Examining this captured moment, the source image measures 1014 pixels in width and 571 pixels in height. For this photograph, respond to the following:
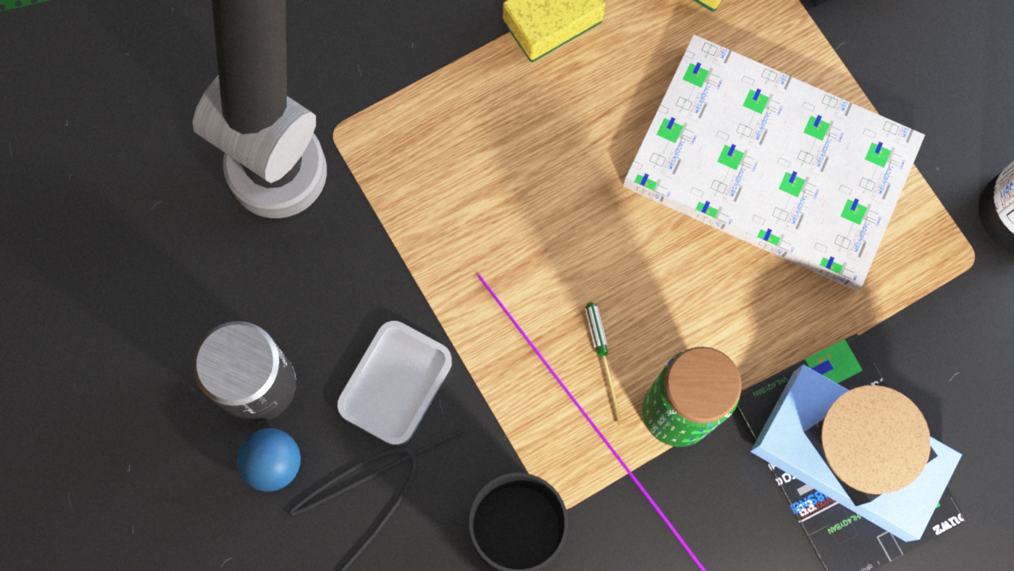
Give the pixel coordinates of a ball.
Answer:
[268, 459]

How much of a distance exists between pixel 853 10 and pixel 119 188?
2.498ft

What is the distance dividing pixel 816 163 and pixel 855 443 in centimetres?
29.5

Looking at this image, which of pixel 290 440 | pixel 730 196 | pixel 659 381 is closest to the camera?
pixel 659 381

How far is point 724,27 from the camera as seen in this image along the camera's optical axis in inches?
51.27

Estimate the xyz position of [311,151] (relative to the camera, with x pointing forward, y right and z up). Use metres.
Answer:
(1.226, -0.188, 0.128)

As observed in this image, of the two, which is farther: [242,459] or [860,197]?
[860,197]

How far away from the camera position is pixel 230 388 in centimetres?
109.3

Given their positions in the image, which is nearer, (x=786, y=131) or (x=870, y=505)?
(x=870, y=505)

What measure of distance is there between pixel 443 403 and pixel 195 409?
233mm

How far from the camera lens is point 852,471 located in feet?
3.571

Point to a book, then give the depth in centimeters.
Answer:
(775, 162), 124.4 centimeters

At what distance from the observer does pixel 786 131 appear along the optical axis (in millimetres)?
1252

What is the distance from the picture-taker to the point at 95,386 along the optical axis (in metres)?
1.202

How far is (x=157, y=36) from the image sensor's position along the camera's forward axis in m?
1.292

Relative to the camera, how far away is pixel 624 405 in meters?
1.204

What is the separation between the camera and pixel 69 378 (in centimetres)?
120.4

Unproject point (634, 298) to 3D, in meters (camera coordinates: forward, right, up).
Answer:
(1.230, 0.122, -0.012)

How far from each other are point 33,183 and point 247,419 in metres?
0.327
